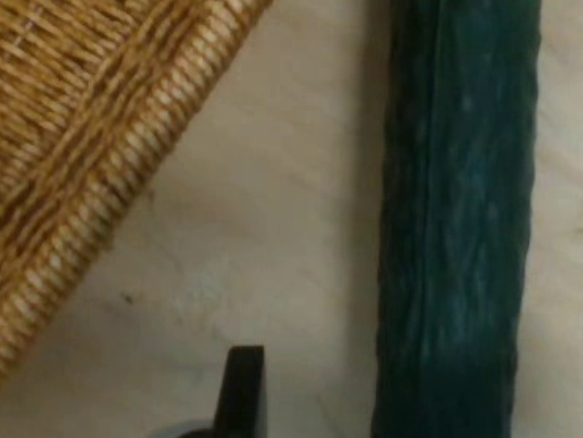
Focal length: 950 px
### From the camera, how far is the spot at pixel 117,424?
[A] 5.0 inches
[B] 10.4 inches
B

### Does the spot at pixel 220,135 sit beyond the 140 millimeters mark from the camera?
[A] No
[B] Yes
B

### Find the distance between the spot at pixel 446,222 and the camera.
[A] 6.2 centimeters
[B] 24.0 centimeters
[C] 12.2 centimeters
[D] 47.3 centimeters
B

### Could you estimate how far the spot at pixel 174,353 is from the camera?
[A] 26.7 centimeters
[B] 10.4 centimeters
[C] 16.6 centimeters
A

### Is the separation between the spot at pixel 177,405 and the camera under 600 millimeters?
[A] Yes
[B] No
A

